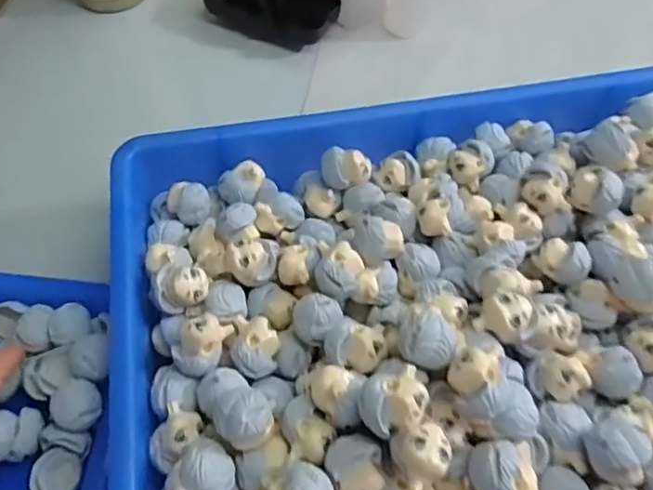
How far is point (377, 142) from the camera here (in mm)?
358

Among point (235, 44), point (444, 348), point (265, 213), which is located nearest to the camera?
point (444, 348)

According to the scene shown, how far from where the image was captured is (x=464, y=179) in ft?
1.115

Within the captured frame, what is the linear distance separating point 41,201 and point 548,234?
33.5 centimetres

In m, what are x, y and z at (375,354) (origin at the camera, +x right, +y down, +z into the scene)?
(0.021, 0.047, 0.265)

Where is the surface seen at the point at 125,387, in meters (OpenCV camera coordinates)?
(-0.090, 0.062, 0.257)

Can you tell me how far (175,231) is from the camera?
0.322 metres

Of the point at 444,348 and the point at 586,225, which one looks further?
the point at 586,225

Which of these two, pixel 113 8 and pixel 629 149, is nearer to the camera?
pixel 629 149

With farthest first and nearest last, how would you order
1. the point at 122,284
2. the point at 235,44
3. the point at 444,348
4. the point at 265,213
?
the point at 235,44 > the point at 265,213 > the point at 122,284 > the point at 444,348

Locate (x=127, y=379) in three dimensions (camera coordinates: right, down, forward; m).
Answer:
(-0.090, 0.059, 0.258)

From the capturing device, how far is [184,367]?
27.0 cm

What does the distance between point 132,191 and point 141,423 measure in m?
0.123

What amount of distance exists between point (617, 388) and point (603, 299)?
0.139 feet

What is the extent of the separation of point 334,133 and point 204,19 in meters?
0.198

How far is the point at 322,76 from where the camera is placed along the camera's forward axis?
0.441 metres

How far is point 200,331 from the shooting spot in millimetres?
268

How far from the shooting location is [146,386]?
0.272 meters

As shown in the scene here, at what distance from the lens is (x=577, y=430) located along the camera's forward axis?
27.3cm

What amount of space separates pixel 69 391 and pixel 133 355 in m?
0.041

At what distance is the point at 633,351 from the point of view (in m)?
0.297

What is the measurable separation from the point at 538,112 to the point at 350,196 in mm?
140
